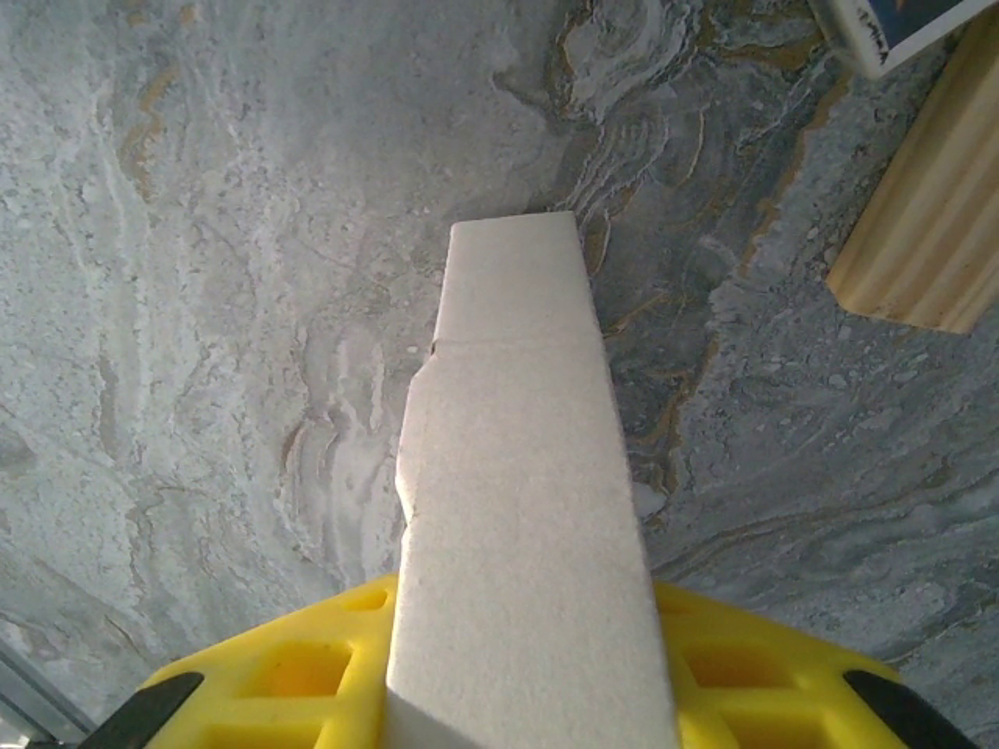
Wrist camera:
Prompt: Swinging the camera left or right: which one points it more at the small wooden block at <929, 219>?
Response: right

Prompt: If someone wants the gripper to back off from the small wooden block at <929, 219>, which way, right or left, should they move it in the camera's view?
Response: left

